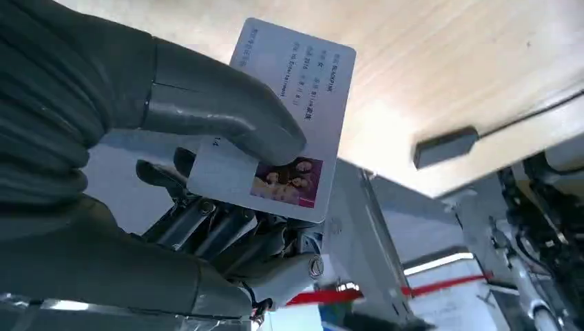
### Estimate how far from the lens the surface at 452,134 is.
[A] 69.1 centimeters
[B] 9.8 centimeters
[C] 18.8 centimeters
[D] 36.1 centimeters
[D] 36.1 centimeters

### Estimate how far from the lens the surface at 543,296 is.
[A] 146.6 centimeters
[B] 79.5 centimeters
[A] 146.6 centimeters

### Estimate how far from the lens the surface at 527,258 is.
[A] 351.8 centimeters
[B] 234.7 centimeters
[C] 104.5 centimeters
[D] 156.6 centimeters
[D] 156.6 centimeters

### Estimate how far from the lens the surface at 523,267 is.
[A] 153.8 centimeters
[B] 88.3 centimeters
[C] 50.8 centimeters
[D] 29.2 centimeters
[A] 153.8 centimeters

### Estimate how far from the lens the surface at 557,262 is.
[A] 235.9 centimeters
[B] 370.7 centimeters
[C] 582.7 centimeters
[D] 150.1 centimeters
[D] 150.1 centimeters

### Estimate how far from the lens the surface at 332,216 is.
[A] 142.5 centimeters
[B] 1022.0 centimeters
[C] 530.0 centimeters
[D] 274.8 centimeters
[A] 142.5 centimeters

